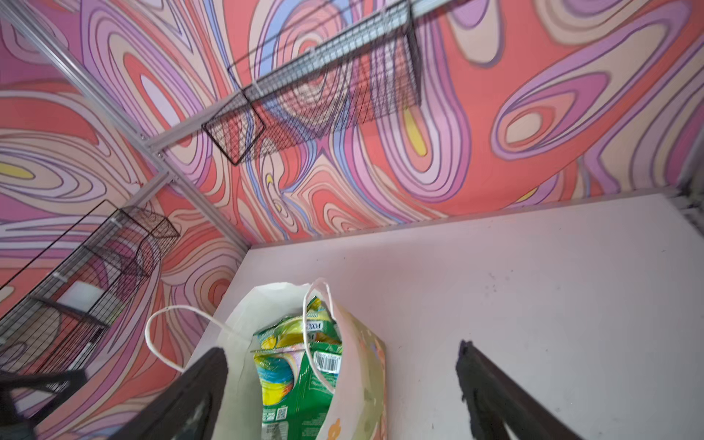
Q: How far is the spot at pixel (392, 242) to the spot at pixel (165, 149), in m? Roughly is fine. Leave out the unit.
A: 0.75
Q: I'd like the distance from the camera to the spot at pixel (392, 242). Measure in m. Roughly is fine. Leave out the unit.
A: 0.68
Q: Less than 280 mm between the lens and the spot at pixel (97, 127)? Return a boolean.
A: False
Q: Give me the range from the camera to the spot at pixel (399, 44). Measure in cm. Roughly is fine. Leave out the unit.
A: 45
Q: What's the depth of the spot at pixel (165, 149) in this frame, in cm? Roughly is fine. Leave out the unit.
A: 78
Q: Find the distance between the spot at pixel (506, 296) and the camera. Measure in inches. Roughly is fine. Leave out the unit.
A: 18
